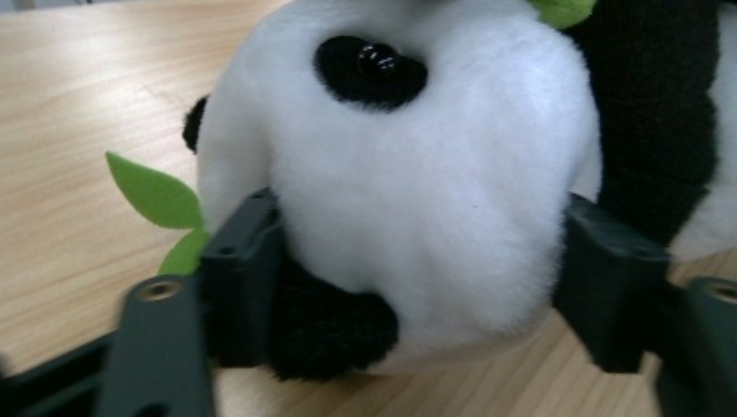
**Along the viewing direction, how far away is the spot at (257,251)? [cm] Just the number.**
7.4

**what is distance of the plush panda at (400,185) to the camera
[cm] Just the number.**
8.7

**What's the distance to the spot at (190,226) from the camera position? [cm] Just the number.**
16.2

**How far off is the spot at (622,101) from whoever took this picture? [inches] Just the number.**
4.2

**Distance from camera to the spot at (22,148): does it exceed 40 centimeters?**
No

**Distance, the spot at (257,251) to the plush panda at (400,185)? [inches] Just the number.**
1.3

